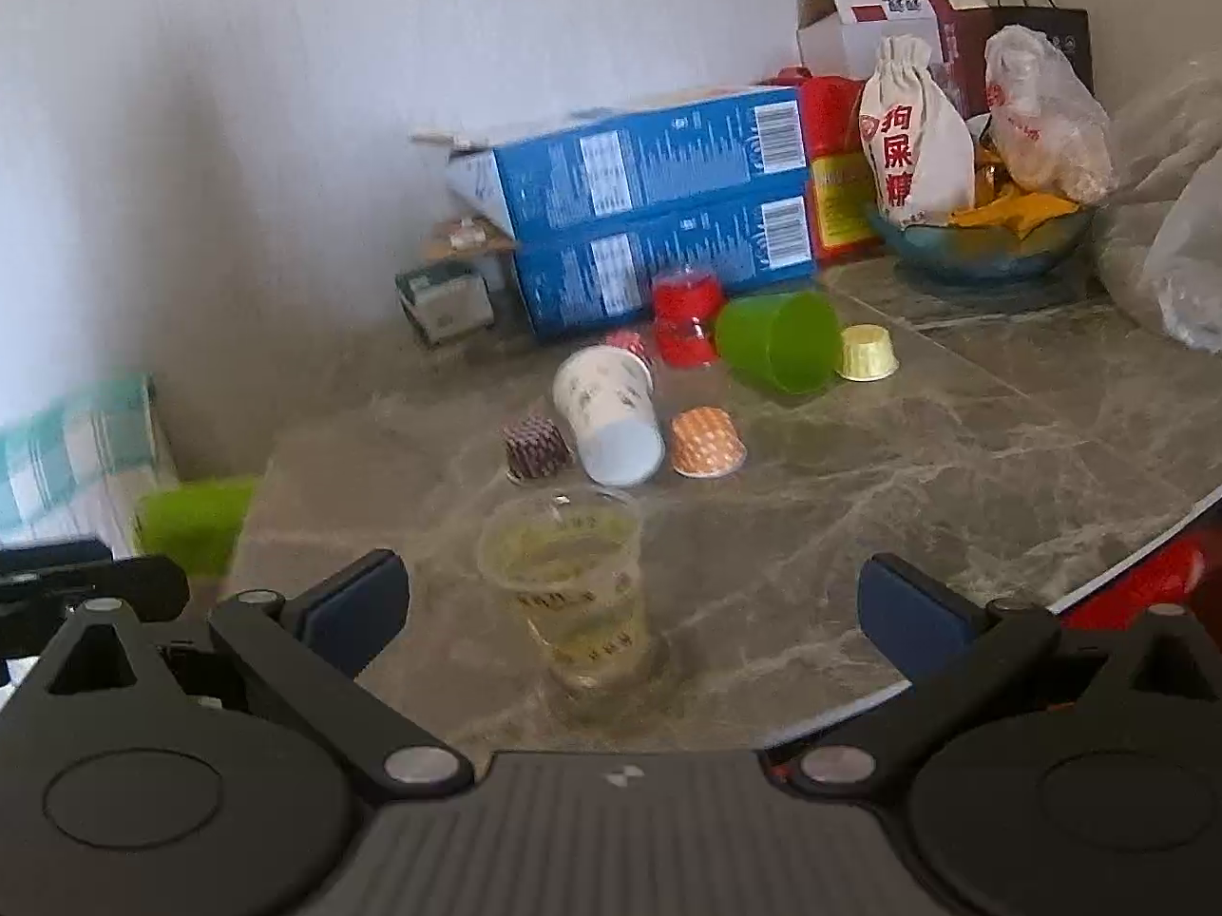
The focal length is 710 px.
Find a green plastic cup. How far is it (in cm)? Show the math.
Position in the image: (782, 342)
Edges: (719, 351), (840, 339)
Apparent size = sqrt((840 - 719)^2 + (351 - 339)^2) = 122 px
Actual size: about 9.4 cm
Distance = focal length * actual size / apparent size = 710 * 9.4 / 122 = 54.7 cm
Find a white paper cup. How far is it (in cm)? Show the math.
Position in the image: (602, 389)
Edges: (594, 346), (622, 487)
Apparent size = sqrt((622 - 594)^2 + (487 - 346)^2) = 144 px
Actual size: about 10.0 cm
Distance = focal length * actual size / apparent size = 710 * 10.0 / 144 = 49.3 cm
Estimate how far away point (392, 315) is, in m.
0.92
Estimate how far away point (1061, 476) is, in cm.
36.2
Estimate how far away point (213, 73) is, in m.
0.73
